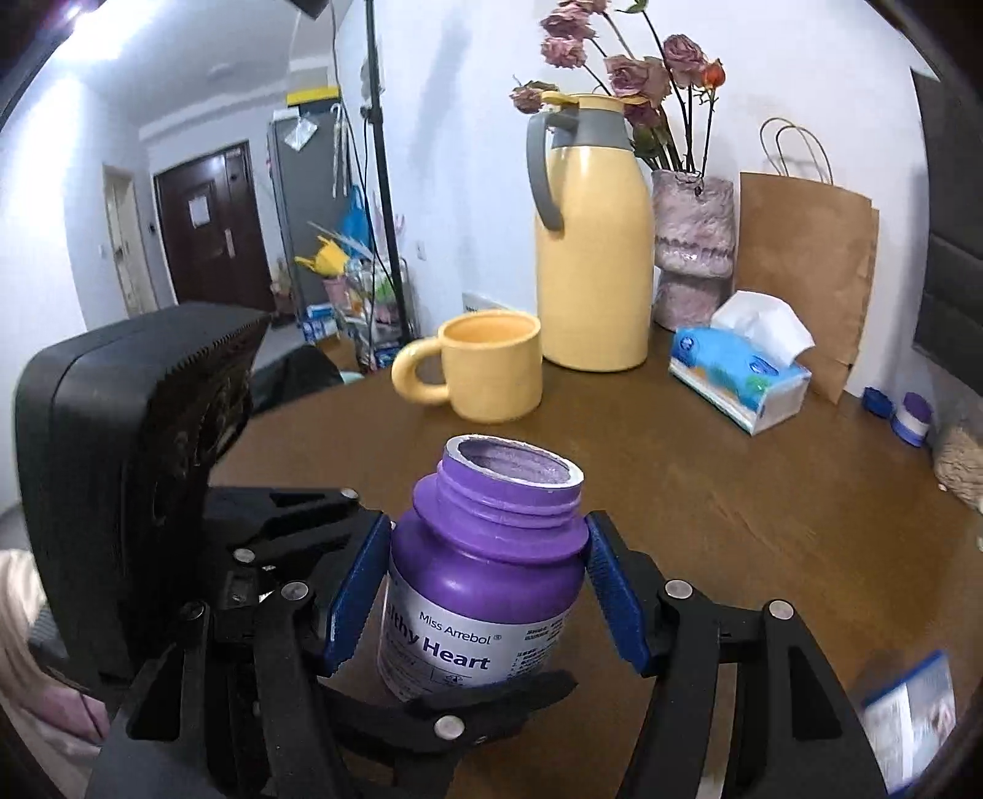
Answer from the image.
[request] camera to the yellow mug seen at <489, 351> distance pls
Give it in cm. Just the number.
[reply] 30.5
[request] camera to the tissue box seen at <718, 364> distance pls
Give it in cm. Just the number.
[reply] 31.4
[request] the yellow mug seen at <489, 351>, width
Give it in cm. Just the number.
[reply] 13.5
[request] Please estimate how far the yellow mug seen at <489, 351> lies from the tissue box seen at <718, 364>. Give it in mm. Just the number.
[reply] 222
